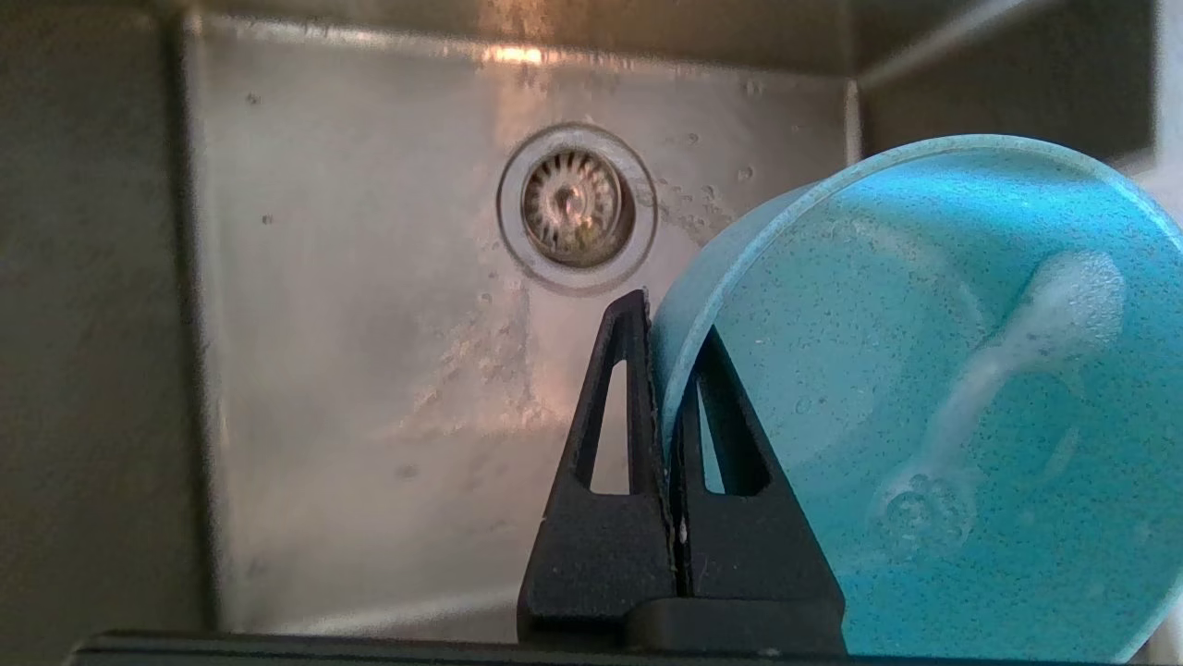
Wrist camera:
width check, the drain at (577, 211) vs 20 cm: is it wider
nope

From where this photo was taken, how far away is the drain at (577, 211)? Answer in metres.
Roughly 0.422 m.

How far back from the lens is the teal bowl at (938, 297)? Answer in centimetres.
Depth: 16.8 cm.

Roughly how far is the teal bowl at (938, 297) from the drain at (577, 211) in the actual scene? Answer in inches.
11.3 in or so.

